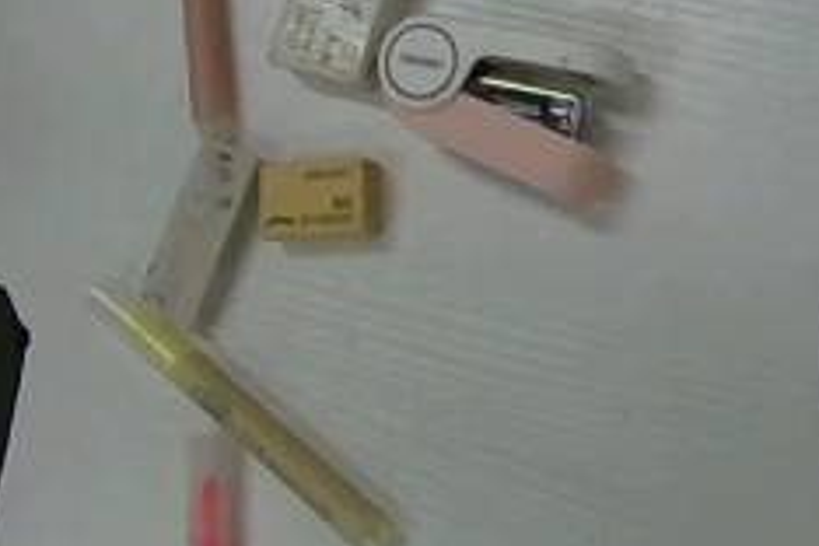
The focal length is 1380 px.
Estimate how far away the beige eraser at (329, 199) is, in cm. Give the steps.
Actual size: about 3.5 cm
Edge pixels: (260, 199), (379, 199)
Size in pixels = 379 - 260 = 119 px
Depth = focal length * actual size / size in pixels = 1380 * 3.5 / 119 = 40.6 cm
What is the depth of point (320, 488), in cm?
38.0
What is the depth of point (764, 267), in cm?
35.3
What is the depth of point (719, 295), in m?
0.356
